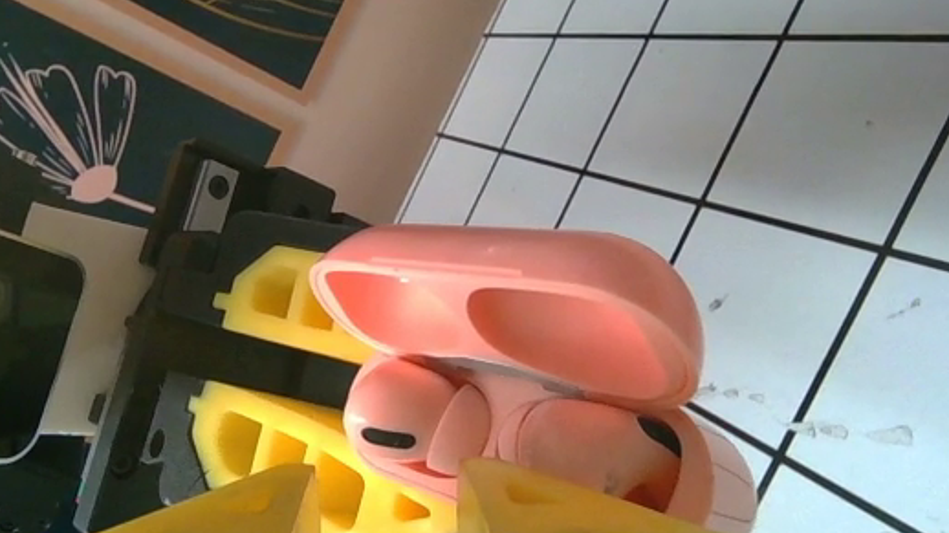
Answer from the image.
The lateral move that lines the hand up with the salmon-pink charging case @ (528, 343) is 1.9 centimeters right.
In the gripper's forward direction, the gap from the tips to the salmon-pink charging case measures 1.2 centimeters.
